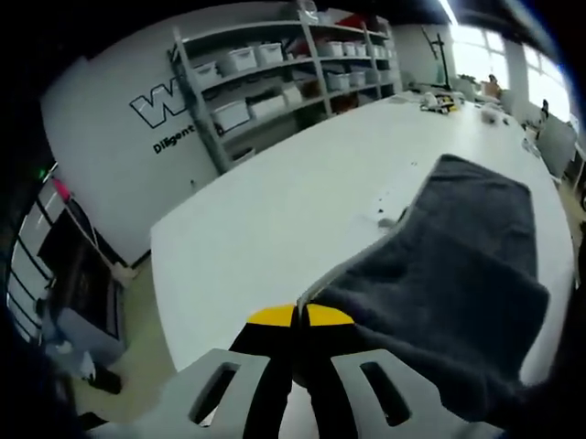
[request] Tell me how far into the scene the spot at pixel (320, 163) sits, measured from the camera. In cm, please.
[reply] 58
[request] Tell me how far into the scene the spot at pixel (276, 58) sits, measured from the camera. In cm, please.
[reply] 155
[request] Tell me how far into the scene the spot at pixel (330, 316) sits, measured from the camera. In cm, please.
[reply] 9
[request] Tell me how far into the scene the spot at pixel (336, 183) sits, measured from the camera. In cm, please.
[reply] 47
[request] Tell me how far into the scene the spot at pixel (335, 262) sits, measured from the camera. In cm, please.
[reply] 30
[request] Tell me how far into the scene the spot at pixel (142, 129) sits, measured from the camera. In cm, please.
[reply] 149
